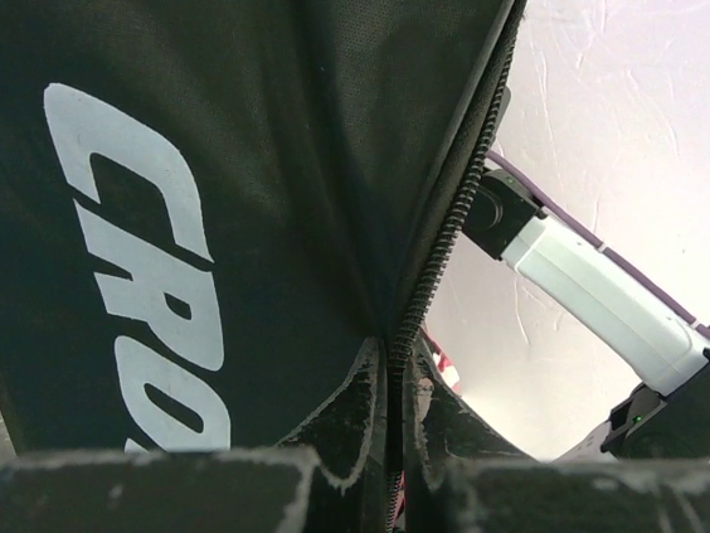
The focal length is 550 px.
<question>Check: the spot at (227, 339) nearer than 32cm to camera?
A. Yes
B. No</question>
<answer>A. Yes</answer>
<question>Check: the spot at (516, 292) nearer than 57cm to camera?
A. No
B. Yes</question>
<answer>A. No</answer>
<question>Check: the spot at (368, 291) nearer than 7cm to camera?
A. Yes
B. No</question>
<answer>B. No</answer>
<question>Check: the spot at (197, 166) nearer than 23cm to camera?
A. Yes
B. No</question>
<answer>A. Yes</answer>
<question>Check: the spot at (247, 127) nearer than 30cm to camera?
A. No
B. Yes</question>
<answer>B. Yes</answer>
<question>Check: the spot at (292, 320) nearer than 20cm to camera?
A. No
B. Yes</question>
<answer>B. Yes</answer>
